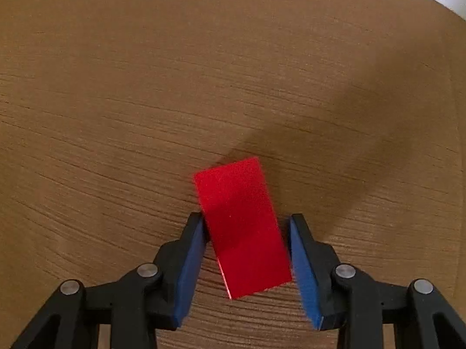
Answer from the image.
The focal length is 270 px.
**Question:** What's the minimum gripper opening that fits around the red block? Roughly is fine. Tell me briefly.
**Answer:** Probably around 31 millimeters.

